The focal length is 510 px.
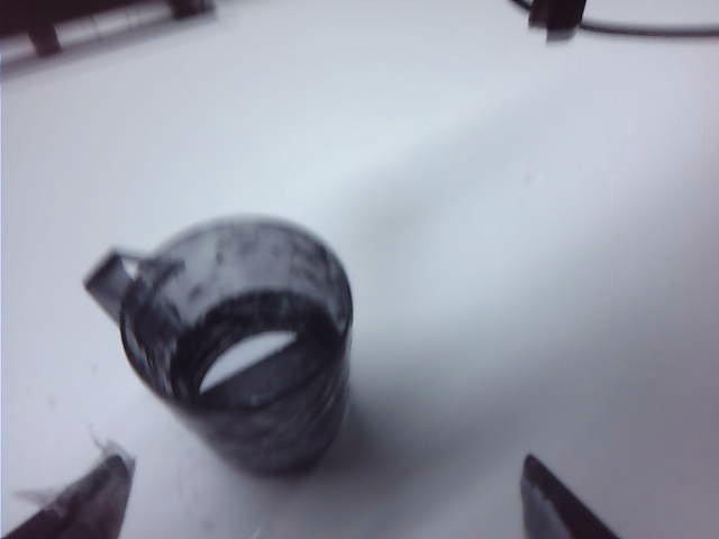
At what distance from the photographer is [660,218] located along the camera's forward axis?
33.2 cm

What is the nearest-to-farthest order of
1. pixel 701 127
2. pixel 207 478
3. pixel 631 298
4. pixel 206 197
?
pixel 207 478
pixel 631 298
pixel 206 197
pixel 701 127

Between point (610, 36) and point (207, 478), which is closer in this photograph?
point (207, 478)

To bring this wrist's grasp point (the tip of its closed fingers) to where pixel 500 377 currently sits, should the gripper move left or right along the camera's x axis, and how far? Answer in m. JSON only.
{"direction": "right", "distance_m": 0.077}

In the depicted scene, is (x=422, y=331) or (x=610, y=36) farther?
(x=610, y=36)

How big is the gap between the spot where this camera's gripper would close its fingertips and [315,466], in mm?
152

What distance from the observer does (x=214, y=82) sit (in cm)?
39.6

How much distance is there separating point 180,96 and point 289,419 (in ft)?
0.991

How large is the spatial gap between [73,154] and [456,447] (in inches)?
12.12

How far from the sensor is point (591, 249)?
31.5 centimetres

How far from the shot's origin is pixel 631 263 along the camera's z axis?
31.1 centimetres

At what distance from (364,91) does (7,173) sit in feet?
0.828

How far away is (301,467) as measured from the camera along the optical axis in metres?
0.232

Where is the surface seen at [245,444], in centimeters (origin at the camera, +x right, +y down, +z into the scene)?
(-4.4, 6.1, 18.1)

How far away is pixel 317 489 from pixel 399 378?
66 millimetres

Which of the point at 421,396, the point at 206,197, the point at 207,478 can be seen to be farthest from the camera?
the point at 206,197

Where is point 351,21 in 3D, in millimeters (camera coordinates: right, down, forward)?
(-16, -220, 453)

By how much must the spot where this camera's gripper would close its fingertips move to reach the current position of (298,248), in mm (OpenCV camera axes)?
(-18, -46, 101)

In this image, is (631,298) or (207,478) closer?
(207,478)

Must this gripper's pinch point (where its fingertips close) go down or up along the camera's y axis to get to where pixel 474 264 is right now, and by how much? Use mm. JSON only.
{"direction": "up", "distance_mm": 42}

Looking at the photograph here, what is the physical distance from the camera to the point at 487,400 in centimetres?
25.8

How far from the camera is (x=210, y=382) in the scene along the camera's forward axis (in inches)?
10.03

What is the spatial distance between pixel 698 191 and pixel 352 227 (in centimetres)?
23.8

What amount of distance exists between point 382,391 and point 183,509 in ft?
0.340

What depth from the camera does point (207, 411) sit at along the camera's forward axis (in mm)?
154

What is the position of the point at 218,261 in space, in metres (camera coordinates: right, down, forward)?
(-0.060, -0.004, 0.204)

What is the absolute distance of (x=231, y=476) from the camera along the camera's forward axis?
23.3 centimetres
